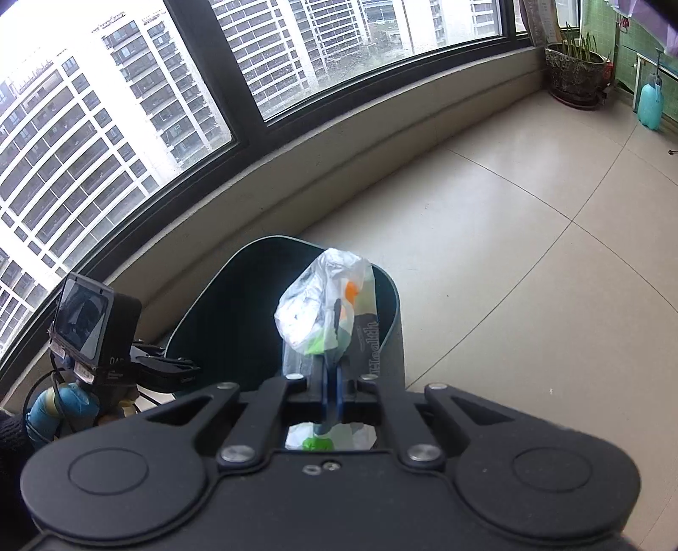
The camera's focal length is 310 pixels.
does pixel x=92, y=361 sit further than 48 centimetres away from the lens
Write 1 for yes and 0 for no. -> 0
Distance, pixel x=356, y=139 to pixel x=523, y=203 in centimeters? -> approximately 40.4 centimetres
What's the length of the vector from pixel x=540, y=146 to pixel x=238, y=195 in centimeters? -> approximately 81.4 centimetres
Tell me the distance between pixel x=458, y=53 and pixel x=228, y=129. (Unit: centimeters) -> approximately 68.7 centimetres
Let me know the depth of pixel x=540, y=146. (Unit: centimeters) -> approximately 65.4 centimetres
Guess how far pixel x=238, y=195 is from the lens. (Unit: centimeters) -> approximately 54.7 centimetres
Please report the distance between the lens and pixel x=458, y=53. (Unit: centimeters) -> approximately 62.6 centimetres
